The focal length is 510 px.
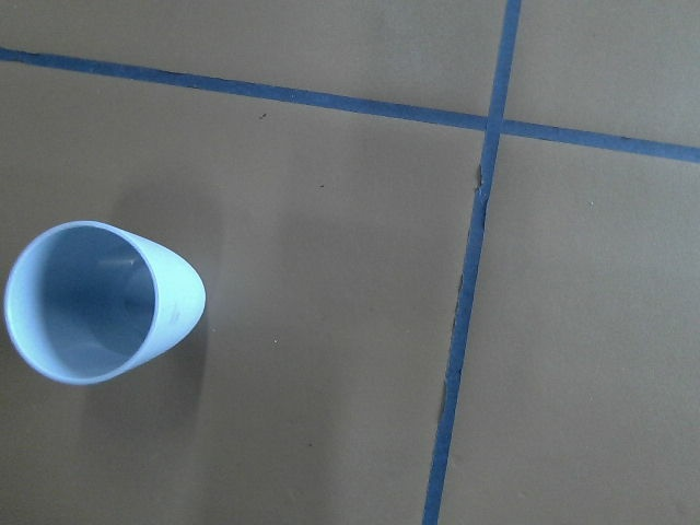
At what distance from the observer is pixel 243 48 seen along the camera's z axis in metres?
0.354

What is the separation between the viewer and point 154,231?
351mm

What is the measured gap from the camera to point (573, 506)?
330mm

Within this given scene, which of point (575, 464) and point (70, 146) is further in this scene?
point (70, 146)

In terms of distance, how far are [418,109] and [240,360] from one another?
210mm

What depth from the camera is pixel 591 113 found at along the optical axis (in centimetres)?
34.2

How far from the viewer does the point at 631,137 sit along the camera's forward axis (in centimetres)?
34.0

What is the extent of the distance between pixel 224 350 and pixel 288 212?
4.08 inches

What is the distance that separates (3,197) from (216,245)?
157 mm

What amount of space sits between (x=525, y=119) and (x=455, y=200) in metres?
0.073

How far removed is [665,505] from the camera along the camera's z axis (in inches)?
12.91

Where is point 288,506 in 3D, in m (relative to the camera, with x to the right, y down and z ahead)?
(-0.042, 0.165, 0.338)

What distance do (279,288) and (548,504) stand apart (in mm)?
228

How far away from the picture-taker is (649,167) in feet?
1.110

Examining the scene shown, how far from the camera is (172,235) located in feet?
1.149

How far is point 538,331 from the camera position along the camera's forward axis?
337 millimetres

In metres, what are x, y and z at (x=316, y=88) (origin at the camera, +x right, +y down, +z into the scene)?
(-0.024, -0.120, 0.351)

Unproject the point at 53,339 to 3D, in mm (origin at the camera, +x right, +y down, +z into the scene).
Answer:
(-159, 42, 269)

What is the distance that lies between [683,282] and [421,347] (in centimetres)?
17.8
